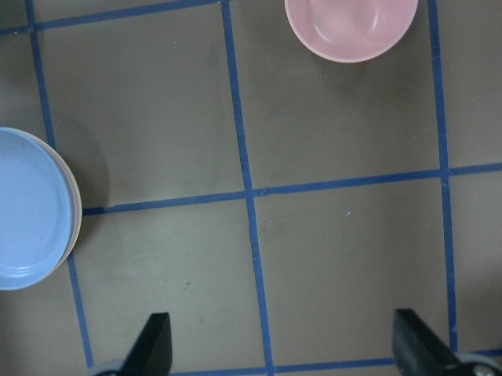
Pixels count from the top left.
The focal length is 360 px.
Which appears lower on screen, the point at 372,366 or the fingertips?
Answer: the point at 372,366
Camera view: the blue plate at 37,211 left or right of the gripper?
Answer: left
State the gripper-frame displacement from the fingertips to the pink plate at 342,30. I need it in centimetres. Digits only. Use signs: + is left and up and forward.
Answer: -9.1, 21.0, 28.9
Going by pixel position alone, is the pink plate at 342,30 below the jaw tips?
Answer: no
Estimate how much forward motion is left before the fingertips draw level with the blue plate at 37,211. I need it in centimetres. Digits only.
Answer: 31.0
